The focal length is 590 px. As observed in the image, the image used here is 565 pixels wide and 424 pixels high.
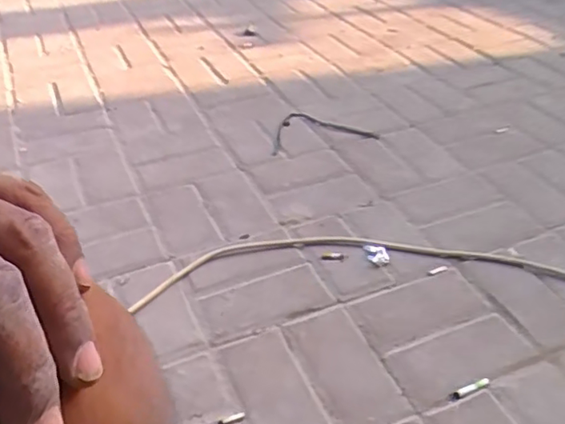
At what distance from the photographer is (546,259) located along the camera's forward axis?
38.77 inches

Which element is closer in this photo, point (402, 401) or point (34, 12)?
point (402, 401)

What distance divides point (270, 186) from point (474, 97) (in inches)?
25.16

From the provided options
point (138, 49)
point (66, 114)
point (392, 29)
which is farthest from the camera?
point (392, 29)

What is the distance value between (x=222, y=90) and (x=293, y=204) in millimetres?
525

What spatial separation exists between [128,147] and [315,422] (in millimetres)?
799

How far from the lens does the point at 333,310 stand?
0.918 meters

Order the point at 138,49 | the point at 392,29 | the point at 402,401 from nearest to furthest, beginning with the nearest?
the point at 402,401 < the point at 138,49 < the point at 392,29

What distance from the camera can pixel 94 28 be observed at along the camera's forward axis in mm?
1820

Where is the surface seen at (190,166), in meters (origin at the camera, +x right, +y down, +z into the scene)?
(-0.194, -0.098, 1.250)

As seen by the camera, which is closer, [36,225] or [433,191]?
[36,225]

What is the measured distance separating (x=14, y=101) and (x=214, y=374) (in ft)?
3.342

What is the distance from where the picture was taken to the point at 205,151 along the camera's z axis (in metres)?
1.303

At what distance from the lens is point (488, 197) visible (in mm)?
1126

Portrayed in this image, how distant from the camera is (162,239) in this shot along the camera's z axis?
1.051 meters

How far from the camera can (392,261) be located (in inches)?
38.96

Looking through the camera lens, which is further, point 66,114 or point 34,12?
point 34,12

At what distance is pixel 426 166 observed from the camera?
48.39 inches

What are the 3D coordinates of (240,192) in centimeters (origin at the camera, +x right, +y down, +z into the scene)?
(-8.4, -3.9, 117.4)

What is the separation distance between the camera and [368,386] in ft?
2.652

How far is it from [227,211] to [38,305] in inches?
36.27

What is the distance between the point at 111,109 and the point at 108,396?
4.270ft

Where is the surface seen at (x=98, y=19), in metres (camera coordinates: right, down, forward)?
(-0.597, -0.625, 1.915)
